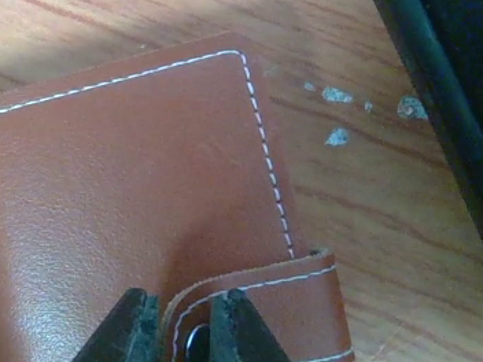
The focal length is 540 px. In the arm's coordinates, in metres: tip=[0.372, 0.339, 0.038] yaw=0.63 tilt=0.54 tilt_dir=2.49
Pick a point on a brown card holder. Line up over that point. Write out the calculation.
Brown card holder: at (96, 183)
Spot straight below the gripper: (198, 295)
Gap right in the picture ≈ -0.023 m
Gap up in the picture ≈ 0.021 m
Picture right, in the arm's axes = (cos(yaw), sin(yaw)) = (cos(0.63), sin(0.63)) = (0.808, 0.589)
Picture up, in the arm's axes = (-sin(yaw), cos(yaw)) = (-0.589, 0.808)
Move = gap right · picture right + gap up · picture up = -0.023 · (0.808, 0.589) + 0.021 · (-0.589, 0.808) = (-0.031, 0.003) m
New position = tip + move = (0.372, 0.339) + (-0.031, 0.003) = (0.341, 0.342) m
Length of the move = √((-0.031)² + 0.003²) = 0.031 m
Lined up before the move (within 0.02 m)? 0.031 ≥ 0.02, so no
